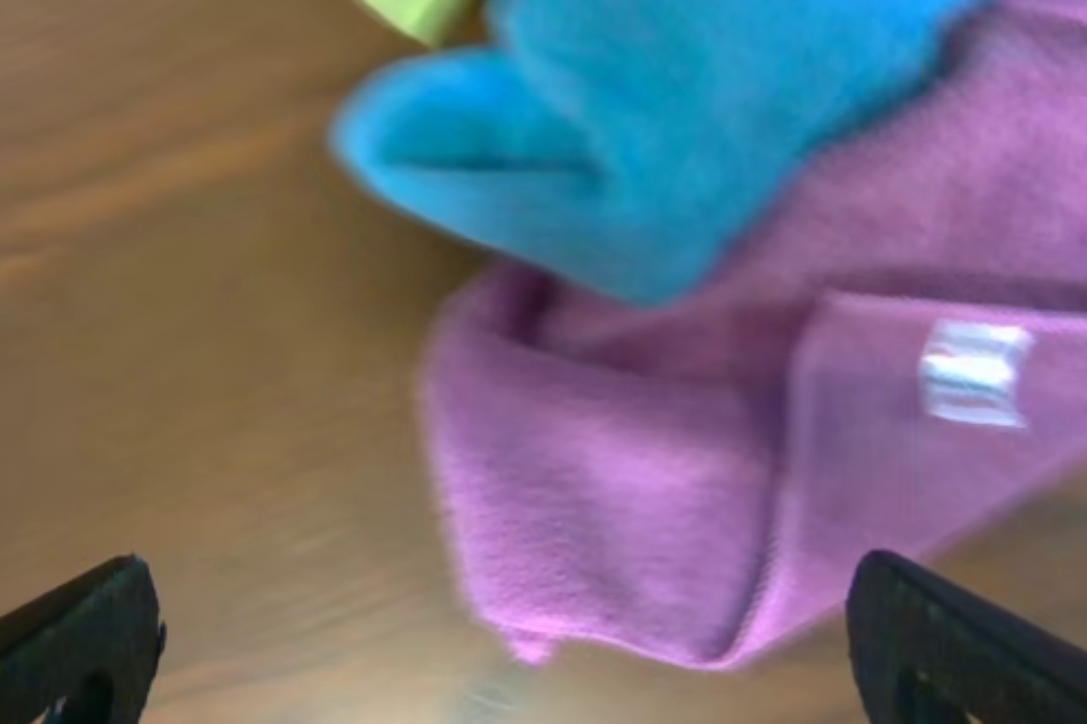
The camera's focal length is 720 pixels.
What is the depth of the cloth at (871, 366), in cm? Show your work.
Real size ≈ 10.7 cm
Endpoints: (776, 205), (968, 532)
Apparent size = sqrt((968 - 776)^2 + (532 - 205)^2) = 379 px
Distance = focal length * real size / apparent size = 720 * 10.7 / 379 = 20.3 cm
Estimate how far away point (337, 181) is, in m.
0.254
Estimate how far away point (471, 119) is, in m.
0.217
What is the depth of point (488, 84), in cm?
21.4
